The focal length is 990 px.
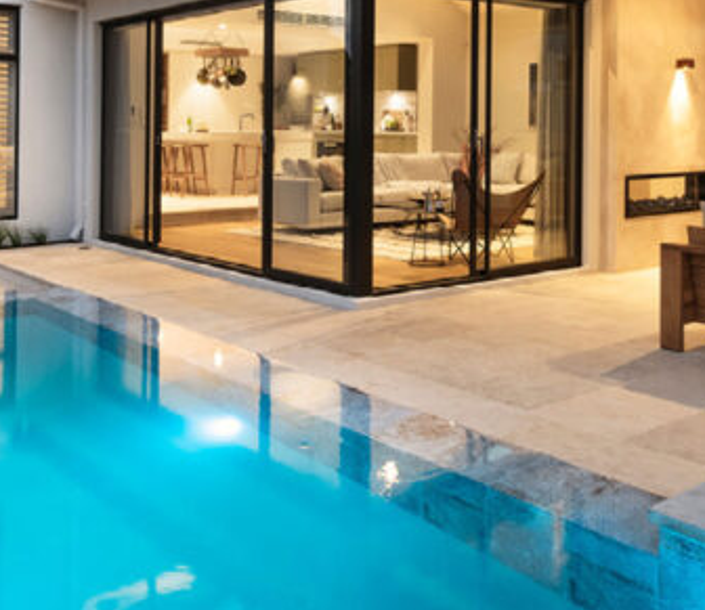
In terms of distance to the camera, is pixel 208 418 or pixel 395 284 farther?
pixel 395 284

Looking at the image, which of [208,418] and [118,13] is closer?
[208,418]

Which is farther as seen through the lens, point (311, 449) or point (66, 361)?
point (66, 361)

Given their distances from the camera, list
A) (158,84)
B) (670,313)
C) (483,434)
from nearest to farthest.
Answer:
(483,434) < (670,313) < (158,84)

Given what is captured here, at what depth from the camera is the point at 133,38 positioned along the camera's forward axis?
9.95 metres

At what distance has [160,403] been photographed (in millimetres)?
5132

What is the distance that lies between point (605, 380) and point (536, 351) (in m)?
0.71

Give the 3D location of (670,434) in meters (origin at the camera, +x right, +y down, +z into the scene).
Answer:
(1.34, 0.54, 4.23)

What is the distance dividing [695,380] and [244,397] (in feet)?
7.45

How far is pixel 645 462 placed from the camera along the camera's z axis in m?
3.90

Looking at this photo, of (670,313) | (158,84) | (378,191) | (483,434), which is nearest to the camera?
(483,434)

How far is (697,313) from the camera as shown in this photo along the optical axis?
560 cm

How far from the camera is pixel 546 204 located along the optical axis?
830 centimetres

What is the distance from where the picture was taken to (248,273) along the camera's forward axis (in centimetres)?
839

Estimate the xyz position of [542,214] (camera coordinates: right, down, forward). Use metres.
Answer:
(1.61, -0.76, 8.30)

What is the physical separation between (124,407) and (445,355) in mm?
1756

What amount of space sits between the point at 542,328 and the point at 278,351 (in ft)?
5.58

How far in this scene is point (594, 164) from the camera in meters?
8.48

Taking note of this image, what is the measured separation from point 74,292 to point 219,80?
2.78m

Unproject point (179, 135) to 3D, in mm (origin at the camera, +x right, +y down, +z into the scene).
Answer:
(-1705, -1683, 9786)

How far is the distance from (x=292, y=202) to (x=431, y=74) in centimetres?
150

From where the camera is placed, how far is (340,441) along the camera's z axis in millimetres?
4350

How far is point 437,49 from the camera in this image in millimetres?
7368
